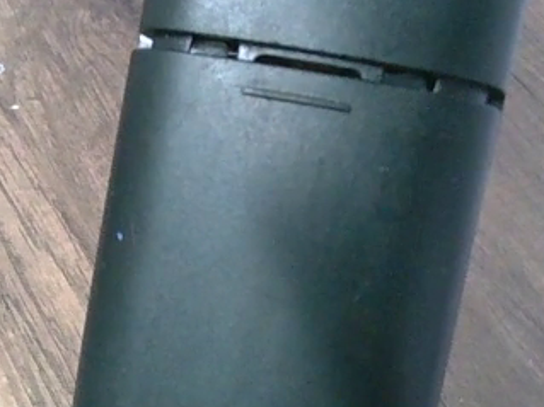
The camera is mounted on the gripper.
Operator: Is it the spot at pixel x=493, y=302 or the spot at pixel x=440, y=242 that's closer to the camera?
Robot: the spot at pixel x=440, y=242
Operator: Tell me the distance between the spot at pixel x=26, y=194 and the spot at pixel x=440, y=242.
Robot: 245 mm
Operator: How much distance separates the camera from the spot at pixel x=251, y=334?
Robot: 72 mm
